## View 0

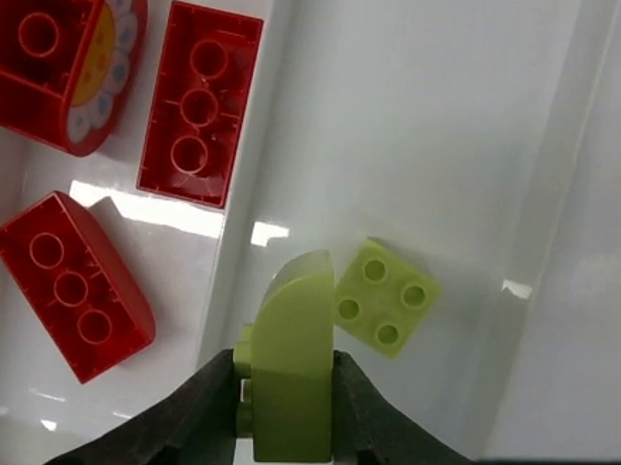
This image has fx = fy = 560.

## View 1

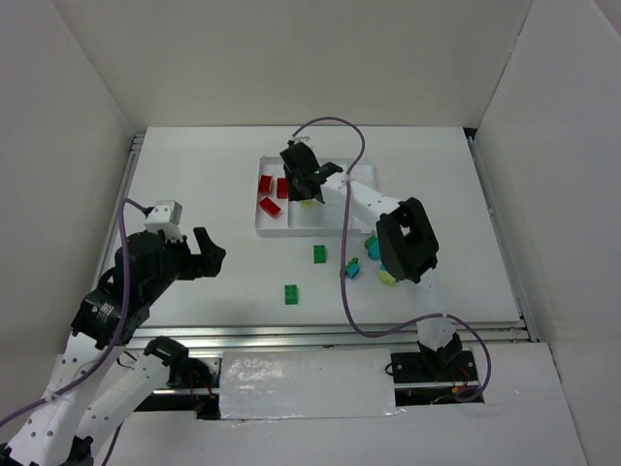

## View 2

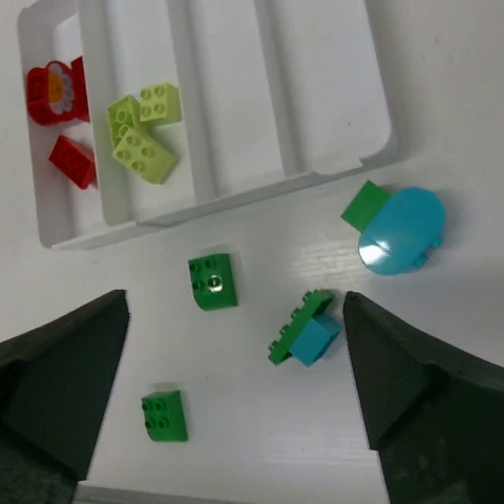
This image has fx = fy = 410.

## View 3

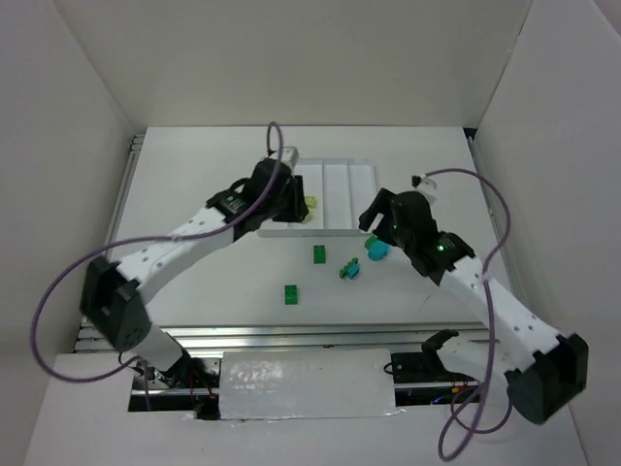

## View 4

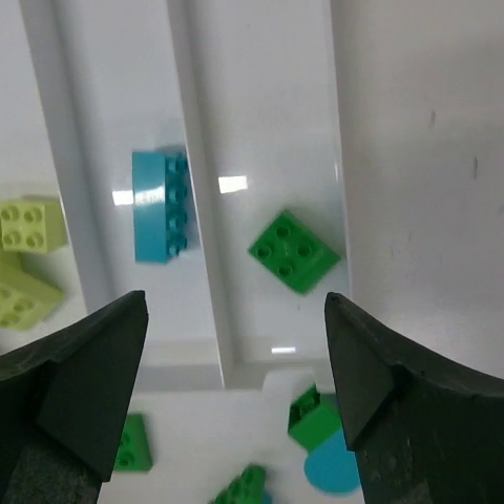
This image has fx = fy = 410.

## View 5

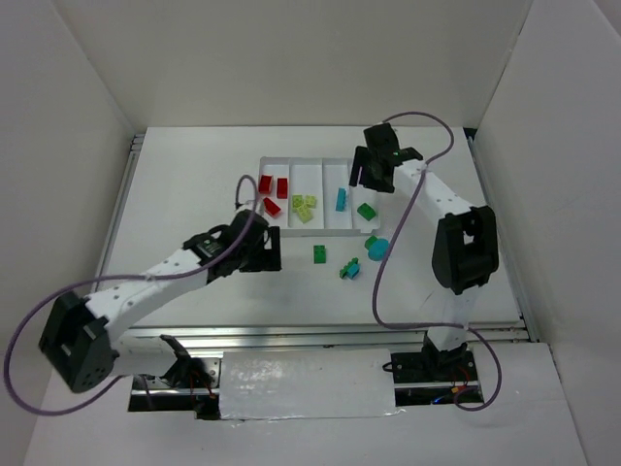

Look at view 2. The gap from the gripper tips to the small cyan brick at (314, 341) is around 162 mm.
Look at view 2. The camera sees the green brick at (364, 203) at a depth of 279 mm.
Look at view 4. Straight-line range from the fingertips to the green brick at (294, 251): 94 mm.
